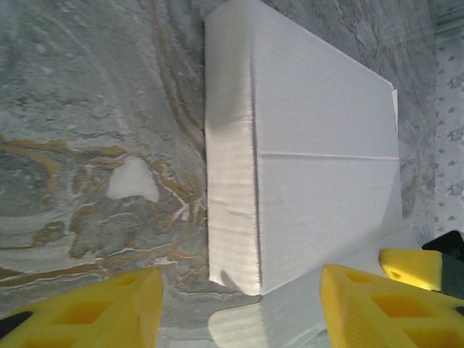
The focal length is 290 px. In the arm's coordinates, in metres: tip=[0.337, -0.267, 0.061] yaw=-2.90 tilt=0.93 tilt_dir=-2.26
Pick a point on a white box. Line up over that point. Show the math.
White box: pixel (303, 167)
Going straight down, the gripper lands at: (164, 258)
Error right in the picture ≈ 0.061 m
Error up in the picture ≈ 0.042 m
Picture right, in the arm's axes = (cos(yaw), sin(yaw)) = (cos(-2.90), sin(-2.90)) = (-0.971, -0.239)
Picture up, in the arm's axes = (-sin(yaw), cos(yaw)) = (0.239, -0.971)
Move = error right × picture right + error up × picture up = 0.061 × (-0.971, -0.239) + 0.042 × (0.239, -0.971) = (-0.049, -0.055) m
Target = tip + move = (0.337, -0.267) + (-0.049, -0.055) = (0.288, -0.322) m
Length of the move = √((-0.049)² + (-0.055)²) = 0.074 m
Lined up before the move (within 0.02 m)? 0.074 ≥ 0.02, so no
